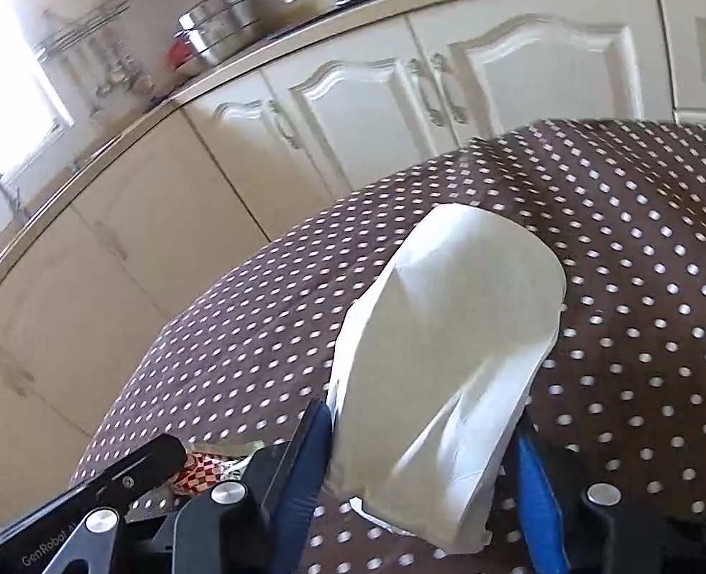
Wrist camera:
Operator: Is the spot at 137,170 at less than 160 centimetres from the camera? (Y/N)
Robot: Y.
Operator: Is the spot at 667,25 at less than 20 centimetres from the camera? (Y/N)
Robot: N.
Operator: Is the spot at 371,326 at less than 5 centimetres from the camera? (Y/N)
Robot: N.
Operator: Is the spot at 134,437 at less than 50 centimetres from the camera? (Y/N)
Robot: Y.
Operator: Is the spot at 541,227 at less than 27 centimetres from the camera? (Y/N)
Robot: Y.
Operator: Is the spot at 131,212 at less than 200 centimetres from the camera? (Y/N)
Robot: Y.
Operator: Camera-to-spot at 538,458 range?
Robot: Close to 8.6 centimetres.
